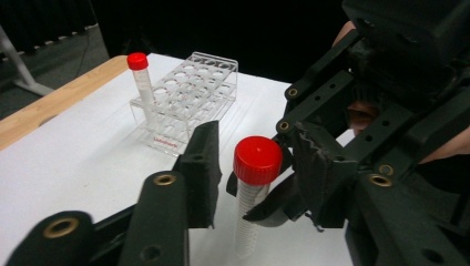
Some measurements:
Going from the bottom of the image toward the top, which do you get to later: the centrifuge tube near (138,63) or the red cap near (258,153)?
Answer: the centrifuge tube
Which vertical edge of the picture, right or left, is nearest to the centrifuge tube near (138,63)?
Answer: left
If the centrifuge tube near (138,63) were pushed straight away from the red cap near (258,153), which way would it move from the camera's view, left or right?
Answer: left
